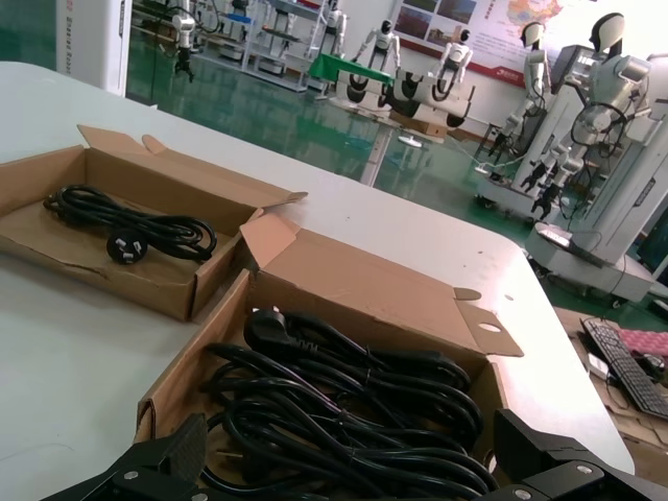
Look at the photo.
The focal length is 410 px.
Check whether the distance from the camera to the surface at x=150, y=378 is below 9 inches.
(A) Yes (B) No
B
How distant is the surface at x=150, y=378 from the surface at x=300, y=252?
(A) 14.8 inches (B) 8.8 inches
B
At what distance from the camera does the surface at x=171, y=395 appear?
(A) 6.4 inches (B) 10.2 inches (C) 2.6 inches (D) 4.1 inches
B
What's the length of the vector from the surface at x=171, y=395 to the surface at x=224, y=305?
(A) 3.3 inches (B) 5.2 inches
A
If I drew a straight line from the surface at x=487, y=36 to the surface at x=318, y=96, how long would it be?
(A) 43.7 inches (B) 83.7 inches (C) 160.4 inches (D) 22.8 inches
B
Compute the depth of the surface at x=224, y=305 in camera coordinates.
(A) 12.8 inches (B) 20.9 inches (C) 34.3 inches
A
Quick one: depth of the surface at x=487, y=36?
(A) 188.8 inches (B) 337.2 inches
A
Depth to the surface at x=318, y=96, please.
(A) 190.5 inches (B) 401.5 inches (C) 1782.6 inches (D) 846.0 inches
A
